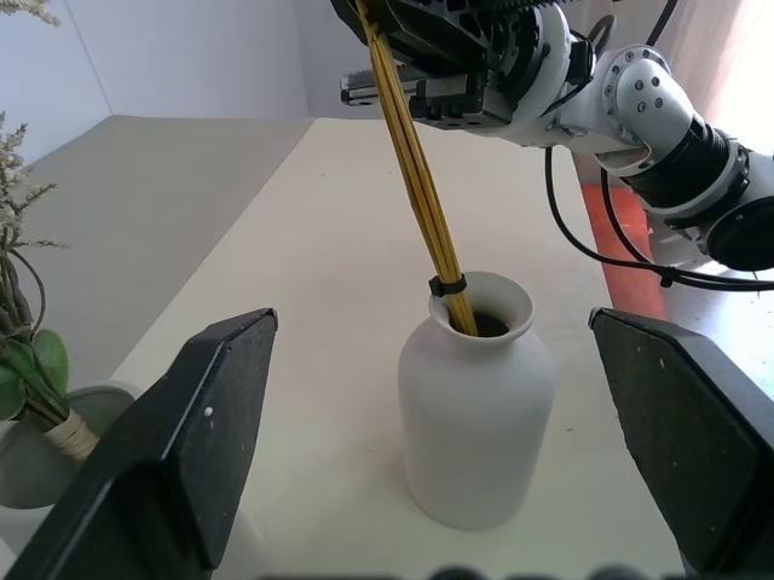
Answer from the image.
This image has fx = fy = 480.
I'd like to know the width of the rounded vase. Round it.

3 in

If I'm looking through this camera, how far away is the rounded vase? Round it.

8 in

